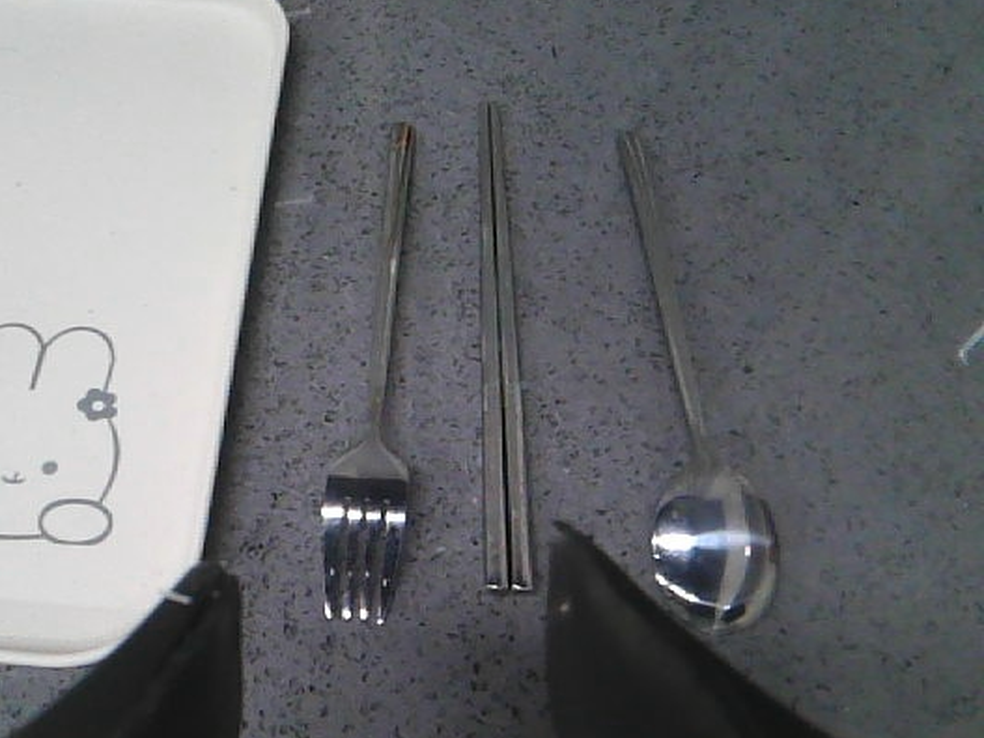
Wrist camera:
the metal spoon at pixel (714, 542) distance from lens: 27.0 cm
